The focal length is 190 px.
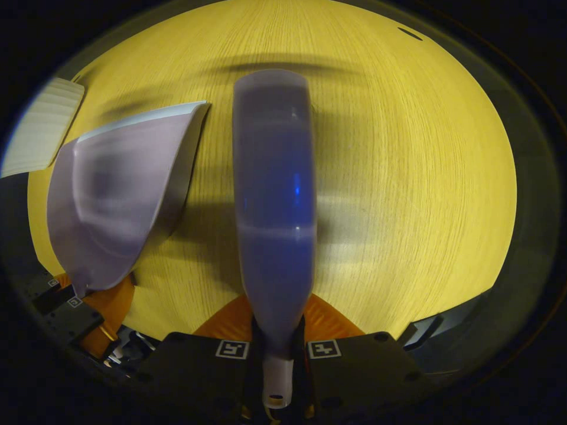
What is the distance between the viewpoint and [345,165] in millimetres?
137

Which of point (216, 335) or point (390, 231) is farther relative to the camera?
point (390, 231)

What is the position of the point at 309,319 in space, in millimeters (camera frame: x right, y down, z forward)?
(15, 66, 87)

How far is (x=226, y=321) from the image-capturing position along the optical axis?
0.083 metres

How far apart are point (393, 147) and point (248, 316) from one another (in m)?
0.179

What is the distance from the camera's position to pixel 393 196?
0.143 metres

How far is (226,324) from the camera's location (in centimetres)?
8.0

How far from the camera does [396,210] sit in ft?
0.478

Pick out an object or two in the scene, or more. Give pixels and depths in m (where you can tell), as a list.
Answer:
- tabletop (415, 177): 0.140 m
- small lilac broom (276, 195): 0.082 m
- dustpan (114, 195)
- bin (43, 126)

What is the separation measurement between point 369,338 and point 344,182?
0.394 feet

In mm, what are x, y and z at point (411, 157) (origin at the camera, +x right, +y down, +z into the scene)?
(117, -57, 136)

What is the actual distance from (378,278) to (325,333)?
0.112 m

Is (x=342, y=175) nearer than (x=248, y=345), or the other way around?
(x=248, y=345)

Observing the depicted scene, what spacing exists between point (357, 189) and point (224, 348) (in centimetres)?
14.5

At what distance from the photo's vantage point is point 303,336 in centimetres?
7.3

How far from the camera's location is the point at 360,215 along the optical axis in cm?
14.5

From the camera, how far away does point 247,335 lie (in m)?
0.072

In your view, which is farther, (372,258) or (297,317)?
(372,258)
